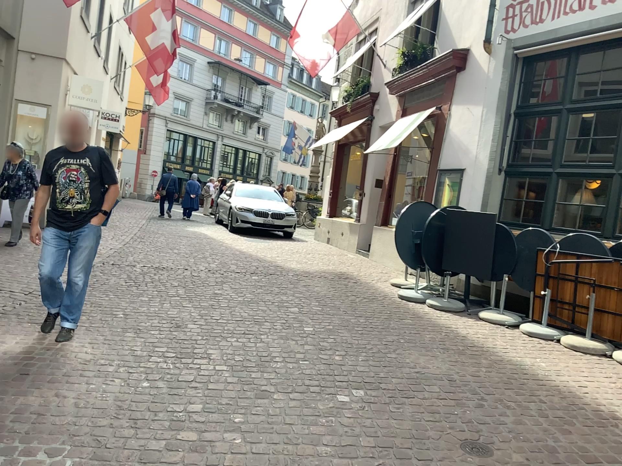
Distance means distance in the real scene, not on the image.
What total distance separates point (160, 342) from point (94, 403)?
1.14 m

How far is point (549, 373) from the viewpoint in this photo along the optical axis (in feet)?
13.4

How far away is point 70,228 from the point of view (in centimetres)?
385

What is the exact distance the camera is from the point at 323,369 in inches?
148

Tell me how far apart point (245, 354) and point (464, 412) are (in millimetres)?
1622

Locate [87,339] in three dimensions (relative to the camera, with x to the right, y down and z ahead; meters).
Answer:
(-1.66, 0.81, 3.94)

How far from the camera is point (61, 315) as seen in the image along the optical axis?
402 centimetres

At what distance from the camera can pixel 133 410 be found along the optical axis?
287 centimetres

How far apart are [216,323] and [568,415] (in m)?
2.88

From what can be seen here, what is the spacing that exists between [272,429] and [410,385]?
3.92 ft

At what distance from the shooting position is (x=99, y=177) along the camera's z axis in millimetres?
3908

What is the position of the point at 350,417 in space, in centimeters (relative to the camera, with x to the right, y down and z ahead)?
(25, 107, 300)

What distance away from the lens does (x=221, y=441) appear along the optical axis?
261 centimetres

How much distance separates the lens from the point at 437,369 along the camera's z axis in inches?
156

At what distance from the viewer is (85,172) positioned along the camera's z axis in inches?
150

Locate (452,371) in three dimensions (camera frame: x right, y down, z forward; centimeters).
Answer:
(110, 105, 393)
